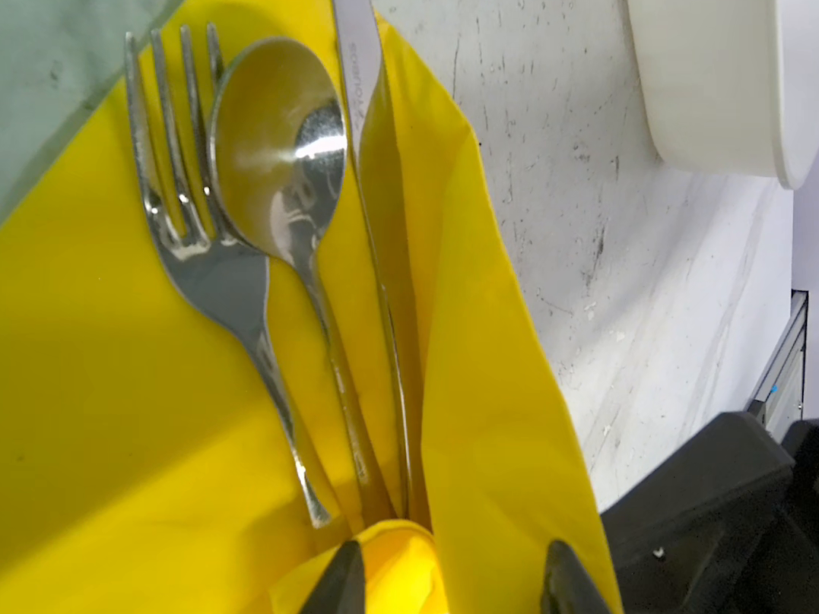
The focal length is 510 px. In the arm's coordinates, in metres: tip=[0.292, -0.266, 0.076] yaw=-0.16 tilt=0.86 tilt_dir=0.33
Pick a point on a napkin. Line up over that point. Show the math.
Napkin: pixel (19, 462)
Where the gripper would land: (299, 474)
Error right in the picture ≈ -0.054 m
Error up in the picture ≈ 0.020 m
Picture right, in the arm's axes = (cos(yaw), sin(yaw)) = (cos(-0.16), sin(-0.16)) = (0.987, -0.159)
Picture up, in the arm's axes = (-sin(yaw), cos(yaw)) = (0.159, 0.987)
Move = error right × picture right + error up × picture up = -0.054 × (0.987, -0.159) + 0.020 × (0.159, 0.987) = (-0.050, 0.028) m
Target = tip + move = (0.292, -0.266) + (-0.050, 0.028) = (0.242, -0.238) m
Distance to move = √((-0.050)² + 0.028²) = 0.057 m
Lined up before the move (within 0.02 m)? 0.057 ≥ 0.02, so no
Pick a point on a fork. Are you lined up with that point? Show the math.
Fork: pixel (209, 272)
Where the gripper would land: (299, 474)
Error right in the picture ≈ -0.019 m
Error up in the picture ≈ 0.050 m
Picture right, in the arm's axes = (cos(yaw), sin(yaw)) = (cos(-0.16), sin(-0.16)) = (0.987, -0.159)
Picture up, in the arm's axes = (-sin(yaw), cos(yaw)) = (0.159, 0.987)
Move = error right × picture right + error up × picture up = -0.019 × (0.987, -0.159) + 0.050 × (0.159, 0.987) = (-0.011, 0.052) m
Target = tip + move = (0.292, -0.266) + (-0.011, 0.052) = (0.281, -0.214) m
Distance to move = √((-0.011)² + 0.052²) = 0.053 m
Lined up (within 0.02 m)? 0.053 ≥ 0.02, so no
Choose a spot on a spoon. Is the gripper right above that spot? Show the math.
Spoon: pixel (280, 147)
Where the gripper would land: (299, 474)
Error right in the picture ≈ -0.008 m
Error up in the picture ≈ 0.076 m
Picture right, in the arm's axes = (cos(yaw), sin(yaw)) = (cos(-0.16), sin(-0.16)) = (0.987, -0.159)
Picture up, in the arm's axes = (-sin(yaw), cos(yaw)) = (0.159, 0.987)
Move = error right × picture right + error up × picture up = -0.008 × (0.987, -0.159) + 0.076 × (0.159, 0.987) = (0.004, 0.076) m
Target = tip + move = (0.292, -0.266) + (0.004, 0.076) = (0.296, -0.190) m
Distance to move = √(0.004² + 0.076²) = 0.076 m
Lined up (within 0.02 m)? 0.076 ≥ 0.02, so no
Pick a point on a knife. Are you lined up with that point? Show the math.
Knife: pixel (356, 52)
Where the gripper would land: (299, 474)
Error right in the picture ≈ 0.020 m
Error up in the picture ≈ 0.102 m
Picture right, in the arm's axes = (cos(yaw), sin(yaw)) = (cos(-0.16), sin(-0.16)) = (0.987, -0.159)
Picture up, in the arm's axes = (-sin(yaw), cos(yaw)) = (0.159, 0.987)
Move = error right × picture right + error up × picture up = 0.020 × (0.987, -0.159) + 0.102 × (0.159, 0.987) = (0.036, 0.097) m
Target = tip + move = (0.292, -0.266) + (0.036, 0.097) = (0.328, -0.169) m
Distance to move = √(0.036² + 0.097²) = 0.103 m
Lined up (within 0.02 m)? 0.103 ≥ 0.02, so no
